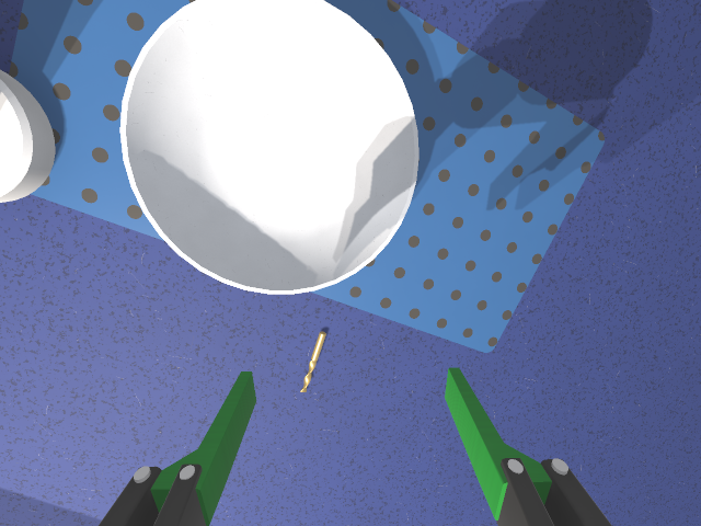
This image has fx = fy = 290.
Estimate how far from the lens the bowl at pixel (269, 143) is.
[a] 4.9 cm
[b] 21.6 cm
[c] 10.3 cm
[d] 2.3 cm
[b]

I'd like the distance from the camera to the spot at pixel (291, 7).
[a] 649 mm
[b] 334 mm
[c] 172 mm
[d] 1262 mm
[c]

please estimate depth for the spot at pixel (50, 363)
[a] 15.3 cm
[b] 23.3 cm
[b]

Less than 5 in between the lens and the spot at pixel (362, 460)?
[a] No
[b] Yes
[a]

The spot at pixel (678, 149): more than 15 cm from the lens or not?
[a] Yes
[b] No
[a]

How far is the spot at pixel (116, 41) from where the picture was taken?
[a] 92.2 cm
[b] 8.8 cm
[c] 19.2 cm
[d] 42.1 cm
[c]

